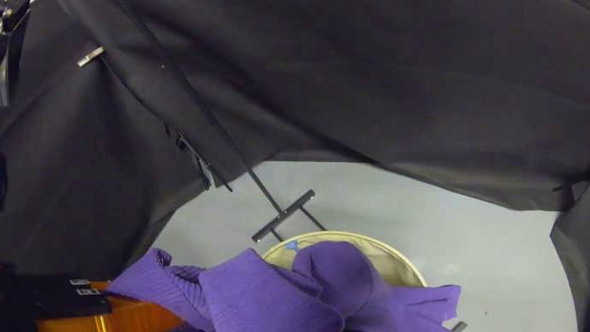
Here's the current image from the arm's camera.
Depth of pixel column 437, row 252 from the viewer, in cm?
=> 72.6 centimeters
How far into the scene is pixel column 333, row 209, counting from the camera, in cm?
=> 97.1 centimeters
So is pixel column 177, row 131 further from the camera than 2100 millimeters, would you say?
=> no
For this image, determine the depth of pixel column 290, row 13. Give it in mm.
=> 559 millimeters
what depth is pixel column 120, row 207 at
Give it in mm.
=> 1001 millimeters
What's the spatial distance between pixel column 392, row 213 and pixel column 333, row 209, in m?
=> 0.212 meters
